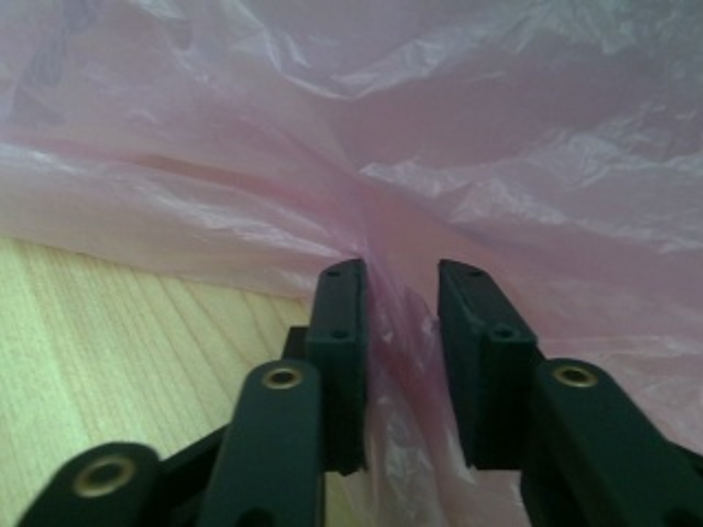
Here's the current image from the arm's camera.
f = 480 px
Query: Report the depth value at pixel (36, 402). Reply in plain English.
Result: That's 10.5 cm.
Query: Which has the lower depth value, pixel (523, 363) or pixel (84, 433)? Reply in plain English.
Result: Going with pixel (523, 363).
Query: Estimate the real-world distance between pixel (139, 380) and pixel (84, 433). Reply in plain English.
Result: Close to 2.1 cm.
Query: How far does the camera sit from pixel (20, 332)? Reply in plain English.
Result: I'd estimate 11.4 cm.
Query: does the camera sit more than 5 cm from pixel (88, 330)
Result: Yes.
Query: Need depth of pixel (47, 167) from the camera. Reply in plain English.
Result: Roughly 11.0 cm.
